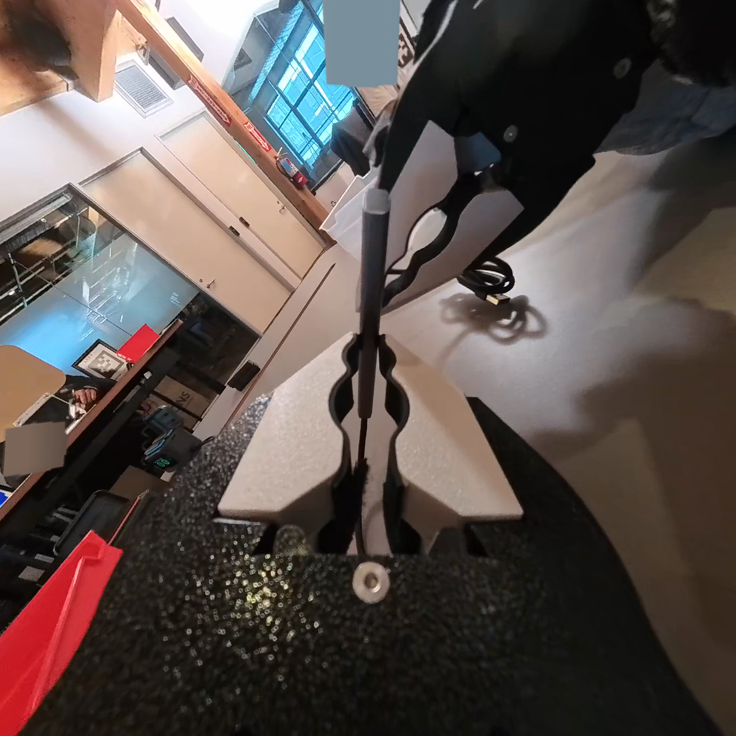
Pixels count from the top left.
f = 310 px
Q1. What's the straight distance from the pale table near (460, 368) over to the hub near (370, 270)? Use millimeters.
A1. 132 millimetres

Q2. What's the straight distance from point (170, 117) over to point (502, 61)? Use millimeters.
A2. 5528 millimetres

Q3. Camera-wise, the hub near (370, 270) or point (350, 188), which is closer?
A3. the hub near (370, 270)

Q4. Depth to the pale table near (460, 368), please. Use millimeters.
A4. 222 millimetres

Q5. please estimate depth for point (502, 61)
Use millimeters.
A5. 115 millimetres

